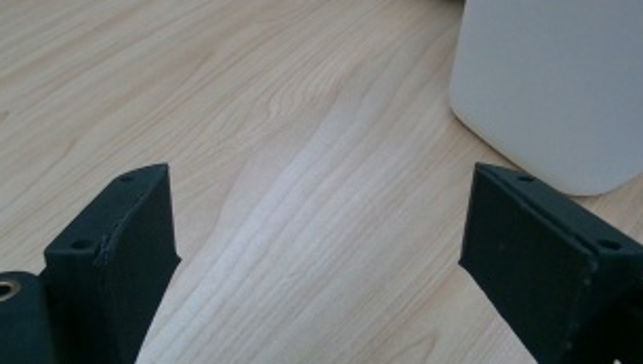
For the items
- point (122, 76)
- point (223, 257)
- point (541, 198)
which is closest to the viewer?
point (541, 198)

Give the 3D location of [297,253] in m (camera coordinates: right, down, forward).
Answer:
(-0.012, 0.035, 0.223)

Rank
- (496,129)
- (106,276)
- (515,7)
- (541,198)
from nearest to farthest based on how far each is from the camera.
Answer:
(106,276)
(541,198)
(515,7)
(496,129)

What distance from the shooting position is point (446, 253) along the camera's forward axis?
22.2cm

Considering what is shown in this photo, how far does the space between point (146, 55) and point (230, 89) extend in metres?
0.079

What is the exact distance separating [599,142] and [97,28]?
34.4 centimetres

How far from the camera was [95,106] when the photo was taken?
29.1 centimetres

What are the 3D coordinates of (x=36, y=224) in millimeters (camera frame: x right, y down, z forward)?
(-155, 23, 235)

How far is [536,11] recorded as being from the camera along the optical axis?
0.194 meters

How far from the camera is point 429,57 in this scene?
0.311m

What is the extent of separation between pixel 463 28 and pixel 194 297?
184 millimetres

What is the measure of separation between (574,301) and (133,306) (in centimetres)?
7.5

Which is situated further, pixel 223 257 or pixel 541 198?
pixel 223 257

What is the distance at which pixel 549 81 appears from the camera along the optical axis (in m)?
0.207

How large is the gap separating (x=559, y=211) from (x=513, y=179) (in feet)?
0.049

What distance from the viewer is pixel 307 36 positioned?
13.00 inches

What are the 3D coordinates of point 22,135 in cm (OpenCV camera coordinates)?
(-19.2, -3.0, 27.7)

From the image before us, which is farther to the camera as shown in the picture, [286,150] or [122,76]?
[122,76]

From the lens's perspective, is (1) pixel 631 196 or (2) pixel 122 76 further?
(2) pixel 122 76

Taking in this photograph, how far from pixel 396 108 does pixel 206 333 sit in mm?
169

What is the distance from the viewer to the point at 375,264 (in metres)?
0.219

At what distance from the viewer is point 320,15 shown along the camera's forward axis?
0.346 metres

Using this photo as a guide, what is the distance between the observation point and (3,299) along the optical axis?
6.3 cm
